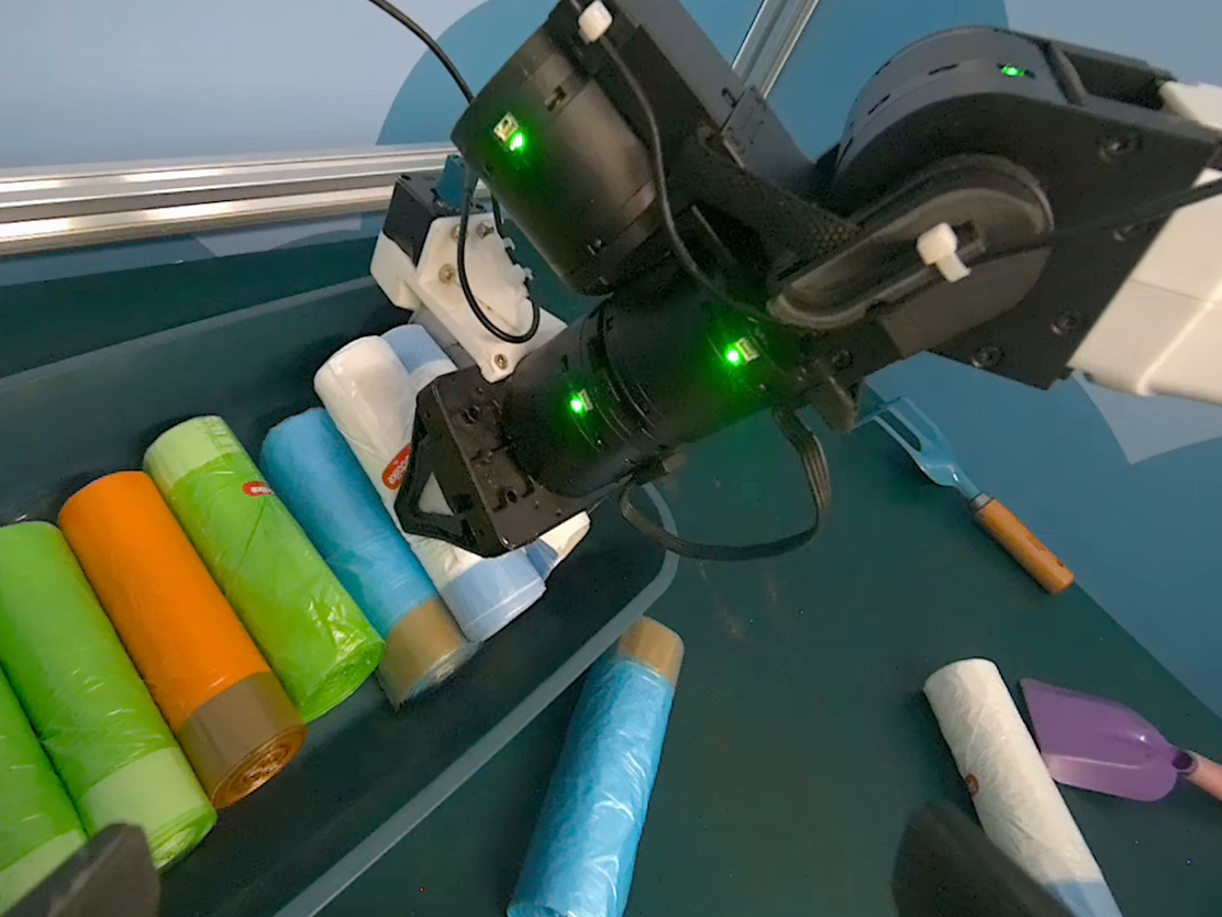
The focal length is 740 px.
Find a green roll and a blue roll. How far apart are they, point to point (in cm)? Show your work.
Green roll: at (95, 717), depth ≈ 27.6 cm
Blue roll: at (570, 886), depth ≈ 29.8 cm
Gap in the image plane ≈ 19.4 cm
Depth gap = 29.8 − 27.6 = 2.2 cm
Total distance = √(gap in the image plane² + depth gap²) = √(19.4² + 2.2²) = 19.5 cm
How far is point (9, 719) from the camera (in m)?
0.271
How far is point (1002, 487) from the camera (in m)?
0.656
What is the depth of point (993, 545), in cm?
59.5
